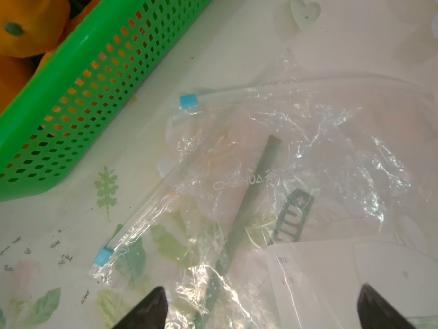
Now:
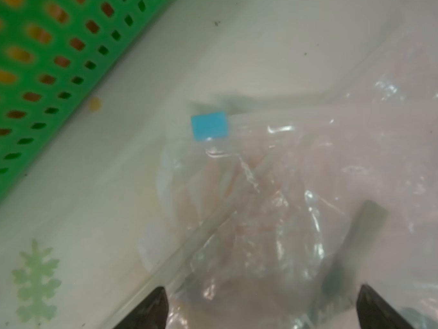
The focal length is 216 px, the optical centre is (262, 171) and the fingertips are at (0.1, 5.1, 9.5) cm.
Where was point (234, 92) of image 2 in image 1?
[202, 87]
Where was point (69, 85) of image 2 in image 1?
[123, 89]
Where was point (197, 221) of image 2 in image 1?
[185, 151]
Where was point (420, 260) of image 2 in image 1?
[298, 162]
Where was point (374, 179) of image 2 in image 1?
[273, 124]
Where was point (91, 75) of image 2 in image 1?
[134, 84]
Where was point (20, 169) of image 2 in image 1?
[99, 132]
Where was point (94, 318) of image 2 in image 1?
[135, 203]
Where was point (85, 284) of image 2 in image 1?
[130, 186]
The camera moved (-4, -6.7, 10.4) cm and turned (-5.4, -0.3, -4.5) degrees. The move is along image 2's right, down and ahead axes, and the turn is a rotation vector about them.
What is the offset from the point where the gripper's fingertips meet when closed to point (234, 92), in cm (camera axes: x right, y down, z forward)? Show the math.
Match in image 1: (202, 87)
Lens distortion: small, but non-square pixels can throw off triangulation
Depth ≈ 10.8 cm
Right of the camera ≈ -1.4 cm
Down from the camera ≈ -3.7 cm
Offset = (right, down, depth) - fingertips = (-1.4, -3.7, 10.8) - (0.1, 5.1, 9.5) = (-1.5, -8.8, 1.3) cm
Between the fingers? no
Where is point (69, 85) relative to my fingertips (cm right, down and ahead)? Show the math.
Match in image 1: (123, 89)
Lens distortion: small
Corrected for the turn = (123, 89) rotated by (5.4, 0.3, 4.5) degrees = (126, 54)
Disparity in x = 126 - 69 = 57 px
Pixels from centre = 126 - 262 = -136 px
Depth = (focal length * move right - pixels from centre * move ahead) / disparity = (216 * (-4) - (-136) * 10.4) / 57 = (-864 - (-1414.4)) / 57 = 550.4 / 57 = 9.7 cm
Right of the camera ≈ -8.7 cm
Down from the camera ≈ -3.6 cm
Offset = (right, down, depth) - fingertips = (-8.7, -3.6, 9.7) - (0.1, 5.1, 9.5) = (-8.8, -8.7, 0.2) cm
Between the fingers? no
